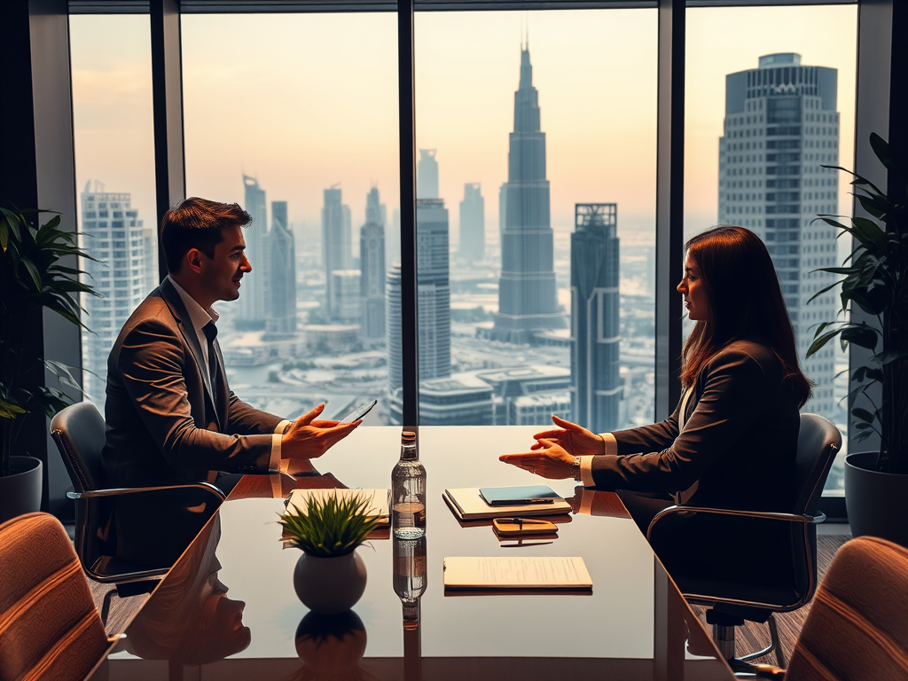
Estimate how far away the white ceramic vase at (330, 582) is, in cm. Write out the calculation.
Edge pixels: (293, 582), (366, 582)
Actual size ~ 11.5 cm
Apparent size = 366 - 293 = 73 px
Focal length ~ 850 px
Depth = focal length * actual size / apparent size = 850 * 11.5 / 73 = 133.9 cm
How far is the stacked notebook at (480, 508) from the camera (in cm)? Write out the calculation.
Edge pixels: (451, 503), (569, 503)
Actual size ~ 26.9 cm
Apparent size = 569 - 451 = 118 px
Depth = focal length * actual size / apparent size = 850 * 26.9 / 118 = 193.8 cm
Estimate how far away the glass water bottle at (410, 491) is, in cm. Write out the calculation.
Edge pixels: (408, 430), (408, 539)
Actual size ~ 22.9 cm
Apparent size = 539 - 430 = 109 px
Depth = focal length * actual size / apparent size = 850 * 22.9 / 109 = 178.6 cm
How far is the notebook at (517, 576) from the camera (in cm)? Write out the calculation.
Edge pixels: (443, 574), (589, 574)
Actual size ~ 26.1 cm
Apparent size = 589 - 443 = 146 px
Depth = focal length * actual size / apparent size = 850 * 26.1 / 146 = 152.0 cm
